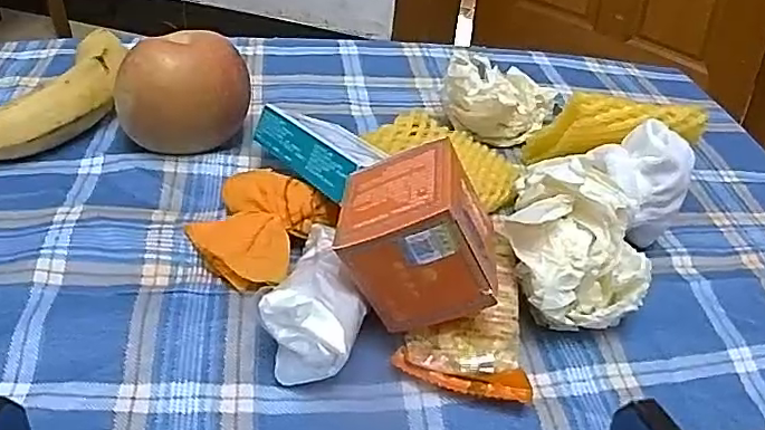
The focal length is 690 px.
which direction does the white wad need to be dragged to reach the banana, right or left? left
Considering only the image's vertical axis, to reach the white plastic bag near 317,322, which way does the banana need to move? down
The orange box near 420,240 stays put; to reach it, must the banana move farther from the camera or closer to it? closer
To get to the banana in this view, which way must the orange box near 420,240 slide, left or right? left
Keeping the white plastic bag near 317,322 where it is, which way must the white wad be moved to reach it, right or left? left
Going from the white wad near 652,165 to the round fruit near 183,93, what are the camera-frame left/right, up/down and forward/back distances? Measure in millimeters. left 220 mm; up 37 mm; forward 42 mm
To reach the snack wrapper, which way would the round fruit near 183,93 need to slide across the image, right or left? right
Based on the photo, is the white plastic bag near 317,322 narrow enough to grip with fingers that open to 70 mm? yep
